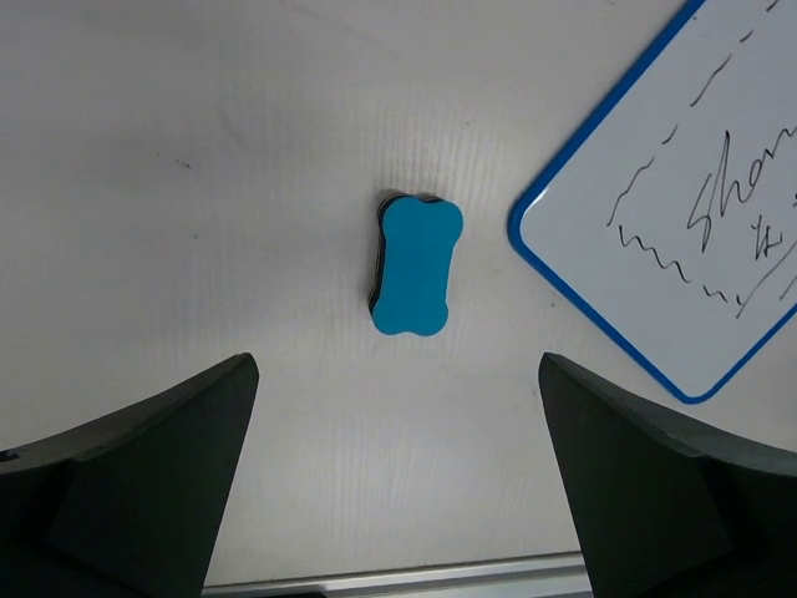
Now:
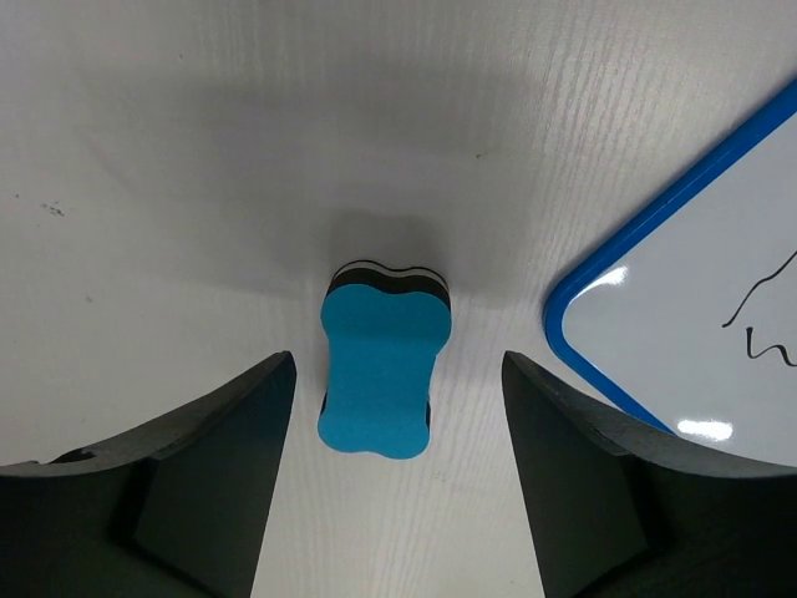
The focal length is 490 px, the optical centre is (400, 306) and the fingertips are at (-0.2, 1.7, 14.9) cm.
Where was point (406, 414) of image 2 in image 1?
[433, 296]
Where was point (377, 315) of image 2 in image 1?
[418, 218]
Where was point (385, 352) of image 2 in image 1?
[422, 246]
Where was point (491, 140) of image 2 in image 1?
[473, 111]
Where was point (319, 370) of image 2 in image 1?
[362, 285]
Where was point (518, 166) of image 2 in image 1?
[489, 128]
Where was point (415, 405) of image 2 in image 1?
[440, 288]
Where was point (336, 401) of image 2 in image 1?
[387, 290]
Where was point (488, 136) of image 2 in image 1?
[471, 109]
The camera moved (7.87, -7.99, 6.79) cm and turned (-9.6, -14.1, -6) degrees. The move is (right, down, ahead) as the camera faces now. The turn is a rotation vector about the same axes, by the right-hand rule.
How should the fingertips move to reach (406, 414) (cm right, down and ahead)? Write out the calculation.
Match in image 1: (433, 296)
Lens distortion: small
Without the rotation = (433, 296) rotated by (9.6, 14.1, 6) degrees = (566, 220)
Shift in y = 220 − 414 = -194 px
Pixels from centre = 220 − 306 = -86 px
Depth = (focal length × move down − pixels from centre × move ahead) ÷ shift = (490 × (-7.99) − (-86) × 6.79) ÷ (-194) = (-3915.1 − (-583.94)) ÷ (-194) = -3331.16 ÷ (-194) = 17.2 cm
Right of the camera = (x − centre x) × depth ÷ focal length = (406 − 400) × 17.2 ÷ 490 = 0.2 cm
Down from the camera = (y − centre y) × depth ÷ focal length = (414 − 306) × 17.2 ÷ 490 = 3.8 cm
Offset = (right, down, depth) − fingertips = (0.2, 3.8, 17.2) − (-0.2, 1.7, 14.9) = (0.4, 2.1, 2.3) cm
Between the fingers? no
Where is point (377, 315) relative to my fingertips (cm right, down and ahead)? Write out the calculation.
Match in image 1: (418, 218)
Lens distortion: small
Without the rotation = (418, 218) rotated by (9.6, 14.1, 6) degrees = (561, 133)
Shift in x = 561 − 377 = 184 px
Pixels from centre = 561 − 400 = 161 px
Depth = (focal length × move right − pixels from centre × move ahead) ÷ shift = (490 × 7.87 − 161 × 6.79) ÷ 184 = (3856.3 − 1093.19) ÷ 184 = 2763.11 ÷ 184 = 15.0 cm
Right of the camera = (x − centre x) × depth ÷ focal length = (377 − 400) × 15.0 ÷ 490 = -0.7 cm
Down from the camera = (y − centre y) × depth ÷ focal length = (315 − 306) × 15.0 ÷ 490 = 0.3 cm
Offset = (right, down, depth) − fingertips = (-0.7, 0.3, 15.0) − (-0.2, 1.7, 14.9) = (-0.5, -1.4, 0.1) cm
Between the fingers? maybe
